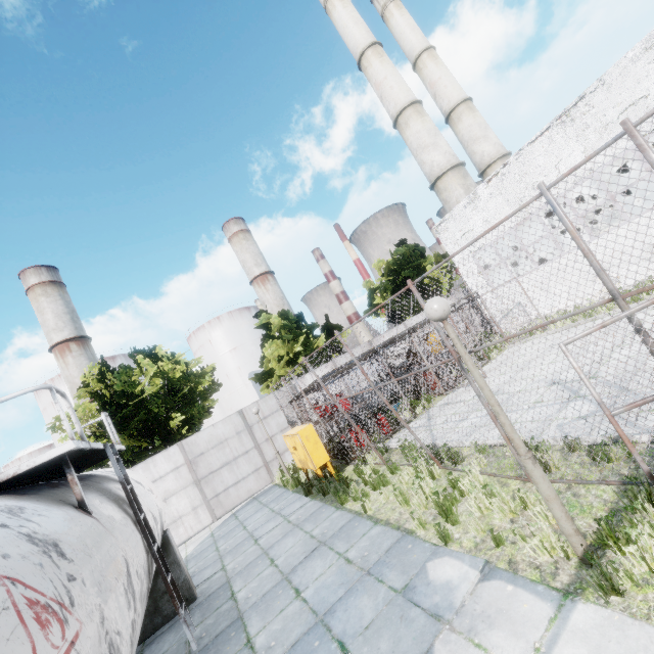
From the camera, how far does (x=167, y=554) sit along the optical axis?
8.01 m

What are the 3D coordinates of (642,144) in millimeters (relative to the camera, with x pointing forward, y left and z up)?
(3148, -3035, 1756)

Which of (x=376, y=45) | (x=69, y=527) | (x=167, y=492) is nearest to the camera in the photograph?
(x=69, y=527)

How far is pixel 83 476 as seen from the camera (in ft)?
20.2

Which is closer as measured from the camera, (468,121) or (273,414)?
(273,414)

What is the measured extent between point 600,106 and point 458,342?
15007 millimetres

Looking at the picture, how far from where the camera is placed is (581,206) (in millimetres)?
19469

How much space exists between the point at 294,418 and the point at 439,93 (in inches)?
1248

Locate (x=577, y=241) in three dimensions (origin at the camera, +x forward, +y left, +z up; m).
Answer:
(3.85, -2.95, 1.01)

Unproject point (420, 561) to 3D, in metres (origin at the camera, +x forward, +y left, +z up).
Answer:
(5.16, -1.48, -3.70)

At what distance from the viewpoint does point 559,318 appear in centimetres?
437

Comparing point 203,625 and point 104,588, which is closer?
point 104,588

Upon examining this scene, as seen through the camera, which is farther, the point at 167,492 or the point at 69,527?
the point at 167,492

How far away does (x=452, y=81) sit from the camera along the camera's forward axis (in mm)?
29344

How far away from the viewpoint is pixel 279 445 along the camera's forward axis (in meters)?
16.1

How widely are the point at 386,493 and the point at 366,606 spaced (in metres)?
2.98

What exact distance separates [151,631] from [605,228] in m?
25.1

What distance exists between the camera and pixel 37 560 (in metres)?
2.36

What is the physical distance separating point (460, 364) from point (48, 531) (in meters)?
5.73

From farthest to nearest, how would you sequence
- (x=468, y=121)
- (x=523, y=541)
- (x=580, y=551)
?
(x=468, y=121) → (x=523, y=541) → (x=580, y=551)

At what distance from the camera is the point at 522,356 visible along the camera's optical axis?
13.5 m

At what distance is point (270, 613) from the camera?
19.4ft

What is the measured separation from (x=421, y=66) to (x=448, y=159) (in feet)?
41.5
